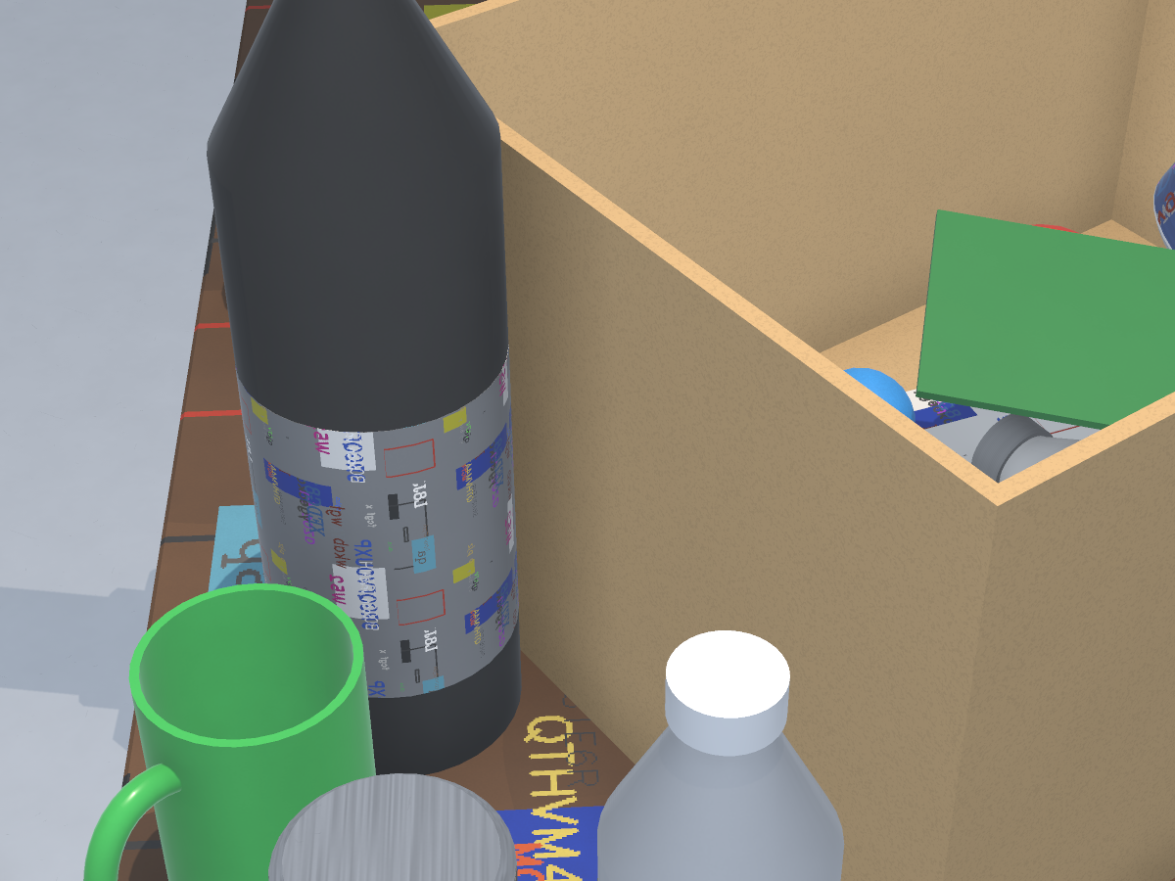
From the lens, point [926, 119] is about 35.7 inches away.
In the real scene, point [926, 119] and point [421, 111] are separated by 13.9 inches, point to point.
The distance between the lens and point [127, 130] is 107.6 inches.
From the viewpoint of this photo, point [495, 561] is 28.4 inches away.
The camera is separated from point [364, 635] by 28.0 inches.
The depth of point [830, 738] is 25.1 inches.
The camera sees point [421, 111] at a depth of 24.1 inches.
